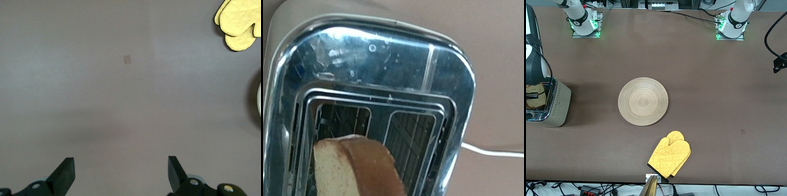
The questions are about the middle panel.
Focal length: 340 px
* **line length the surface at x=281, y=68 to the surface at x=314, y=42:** 2.6 cm
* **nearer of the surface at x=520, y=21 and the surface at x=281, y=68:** The surface at x=281, y=68
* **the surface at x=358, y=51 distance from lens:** 22.3 cm
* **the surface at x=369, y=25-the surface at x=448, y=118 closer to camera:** The surface at x=369, y=25
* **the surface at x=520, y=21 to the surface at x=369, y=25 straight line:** 31.1 cm
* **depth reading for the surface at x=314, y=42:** 21.4 cm
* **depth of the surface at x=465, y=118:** 27.0 cm
